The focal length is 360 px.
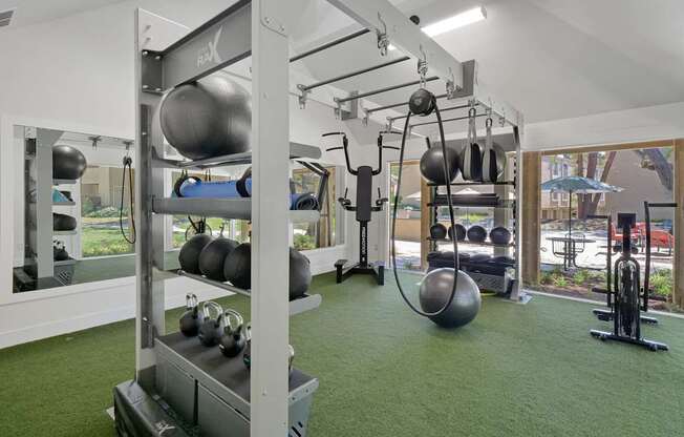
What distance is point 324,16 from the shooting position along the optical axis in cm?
408

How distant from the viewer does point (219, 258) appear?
1.56 meters

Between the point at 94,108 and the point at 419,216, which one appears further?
the point at 419,216

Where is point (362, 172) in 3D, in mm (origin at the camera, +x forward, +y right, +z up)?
(4805, 275, 614)

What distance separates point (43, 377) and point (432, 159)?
3.66 meters

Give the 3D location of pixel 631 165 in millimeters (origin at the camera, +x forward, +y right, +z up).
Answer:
(4168, 3375, 619)

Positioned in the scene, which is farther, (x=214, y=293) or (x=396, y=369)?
(x=214, y=293)

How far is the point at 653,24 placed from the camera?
9.53 feet

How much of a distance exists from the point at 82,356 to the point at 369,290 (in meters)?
2.98

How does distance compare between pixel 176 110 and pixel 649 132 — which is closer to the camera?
pixel 176 110

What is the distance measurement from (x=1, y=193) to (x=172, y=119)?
222 cm

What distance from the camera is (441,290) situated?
3.08 meters

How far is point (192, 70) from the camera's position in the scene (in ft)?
5.23

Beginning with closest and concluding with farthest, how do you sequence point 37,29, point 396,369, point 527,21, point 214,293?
point 396,369, point 37,29, point 527,21, point 214,293

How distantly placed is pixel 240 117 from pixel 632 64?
3.89m

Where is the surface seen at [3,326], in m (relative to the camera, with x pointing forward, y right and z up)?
(2.74, -2.60, -0.83)

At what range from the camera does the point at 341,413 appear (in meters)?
1.90

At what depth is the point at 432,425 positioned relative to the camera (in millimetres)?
1787

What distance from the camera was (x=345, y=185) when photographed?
19.6 feet

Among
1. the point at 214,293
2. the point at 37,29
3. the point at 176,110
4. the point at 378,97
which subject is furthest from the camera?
the point at 378,97

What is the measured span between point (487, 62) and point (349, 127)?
99.6 inches

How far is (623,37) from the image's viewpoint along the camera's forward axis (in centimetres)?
318

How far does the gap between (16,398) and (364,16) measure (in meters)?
2.75
